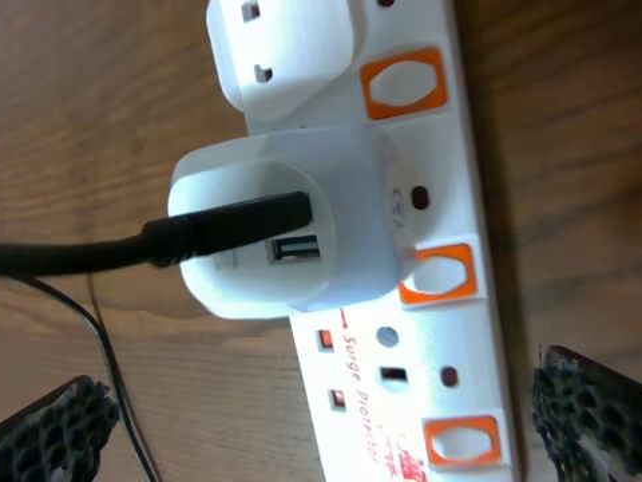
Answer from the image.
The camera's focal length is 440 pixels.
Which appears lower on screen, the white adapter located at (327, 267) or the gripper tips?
The gripper tips
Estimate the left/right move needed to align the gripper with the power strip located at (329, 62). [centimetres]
Right: 0.7 cm
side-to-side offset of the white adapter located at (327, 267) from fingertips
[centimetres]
Right: 0.5 cm
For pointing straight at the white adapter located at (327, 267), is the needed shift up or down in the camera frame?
Up
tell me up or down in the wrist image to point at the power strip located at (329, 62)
Up
